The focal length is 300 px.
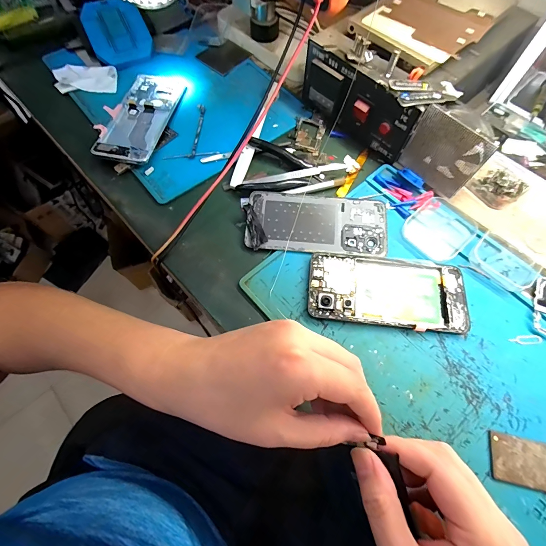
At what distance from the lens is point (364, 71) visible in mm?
329

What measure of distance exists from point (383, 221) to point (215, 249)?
19.4cm

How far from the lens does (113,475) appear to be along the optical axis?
1.231 ft

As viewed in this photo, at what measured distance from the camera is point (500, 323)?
0.303 metres

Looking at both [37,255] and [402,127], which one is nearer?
[402,127]

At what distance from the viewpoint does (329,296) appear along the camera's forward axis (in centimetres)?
30.3

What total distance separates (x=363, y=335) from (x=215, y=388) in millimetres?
176

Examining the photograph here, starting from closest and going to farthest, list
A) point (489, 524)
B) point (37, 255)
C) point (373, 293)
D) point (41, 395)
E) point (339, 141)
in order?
point (489, 524) < point (373, 293) < point (339, 141) < point (41, 395) < point (37, 255)

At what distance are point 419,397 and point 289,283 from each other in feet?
0.527

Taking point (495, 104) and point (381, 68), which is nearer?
point (381, 68)

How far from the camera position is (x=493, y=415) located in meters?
0.267

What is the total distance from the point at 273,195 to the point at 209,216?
79 mm

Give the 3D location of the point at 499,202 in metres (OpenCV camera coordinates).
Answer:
(0.276, -0.086, 0.363)

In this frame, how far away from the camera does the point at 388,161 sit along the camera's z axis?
0.386 meters

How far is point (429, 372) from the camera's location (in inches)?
11.08

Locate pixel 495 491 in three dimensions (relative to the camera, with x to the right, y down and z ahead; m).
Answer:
(0.182, 0.178, 0.244)

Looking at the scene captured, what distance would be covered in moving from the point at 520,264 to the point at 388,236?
14.2 centimetres

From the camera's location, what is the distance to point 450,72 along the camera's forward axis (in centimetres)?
33.1

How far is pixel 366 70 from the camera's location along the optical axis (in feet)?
1.079

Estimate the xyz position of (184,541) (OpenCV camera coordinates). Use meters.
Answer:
(-0.091, 0.276, 0.307)

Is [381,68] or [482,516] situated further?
[381,68]

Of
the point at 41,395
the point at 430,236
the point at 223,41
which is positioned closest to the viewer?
the point at 430,236

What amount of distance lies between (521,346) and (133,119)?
20.62 inches
